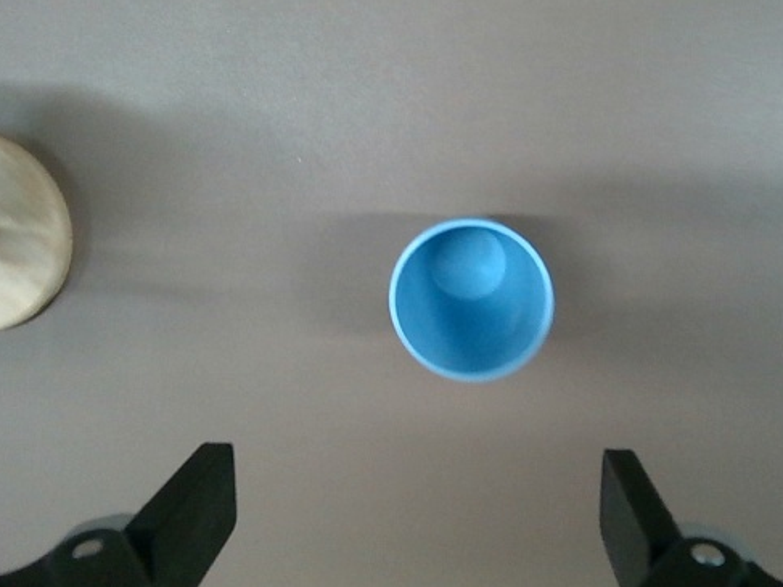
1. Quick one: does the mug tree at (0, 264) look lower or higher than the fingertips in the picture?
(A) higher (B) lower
(A)
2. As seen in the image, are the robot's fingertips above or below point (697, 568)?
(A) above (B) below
(A)
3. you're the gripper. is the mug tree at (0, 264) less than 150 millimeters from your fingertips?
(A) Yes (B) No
(B)
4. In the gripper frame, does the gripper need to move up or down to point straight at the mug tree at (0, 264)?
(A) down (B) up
(B)
